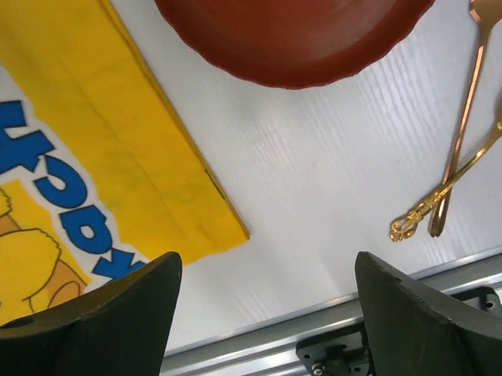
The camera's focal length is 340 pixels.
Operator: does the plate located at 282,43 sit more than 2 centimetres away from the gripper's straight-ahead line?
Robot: yes
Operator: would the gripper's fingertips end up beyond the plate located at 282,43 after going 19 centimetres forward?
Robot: yes
